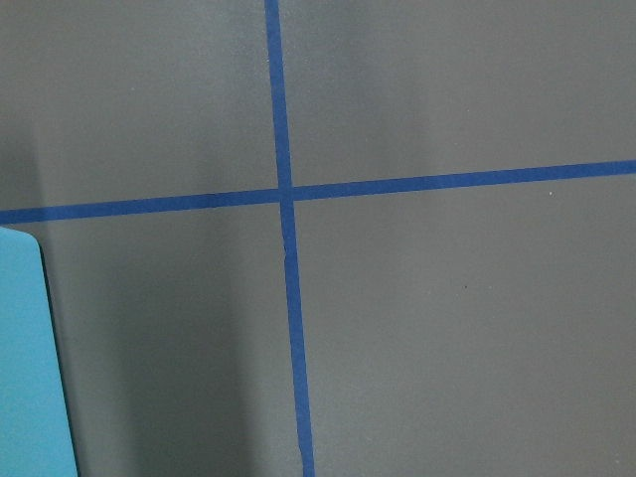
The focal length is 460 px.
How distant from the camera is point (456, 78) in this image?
33.4 cm

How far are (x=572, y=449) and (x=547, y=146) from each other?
8.83 inches

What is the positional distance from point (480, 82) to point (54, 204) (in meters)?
0.319

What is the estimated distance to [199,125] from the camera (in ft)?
1.076

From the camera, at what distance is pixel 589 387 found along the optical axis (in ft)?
1.106

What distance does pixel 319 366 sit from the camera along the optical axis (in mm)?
330

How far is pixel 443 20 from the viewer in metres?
0.334

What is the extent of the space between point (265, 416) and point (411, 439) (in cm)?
10.7

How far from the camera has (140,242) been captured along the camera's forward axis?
1.070ft

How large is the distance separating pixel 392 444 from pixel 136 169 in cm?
27.0

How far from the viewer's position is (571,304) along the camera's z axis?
337 millimetres

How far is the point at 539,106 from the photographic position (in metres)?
0.336

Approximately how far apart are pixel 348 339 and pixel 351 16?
0.767ft

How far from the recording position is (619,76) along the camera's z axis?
0.338 meters

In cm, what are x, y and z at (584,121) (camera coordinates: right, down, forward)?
(19.6, -8.5, 33.7)

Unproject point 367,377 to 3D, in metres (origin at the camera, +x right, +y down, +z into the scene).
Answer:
(0.035, 0.102, 0.332)

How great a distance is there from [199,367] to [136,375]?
45mm

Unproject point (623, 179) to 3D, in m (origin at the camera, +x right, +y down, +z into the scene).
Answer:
(0.226, -0.043, 0.338)
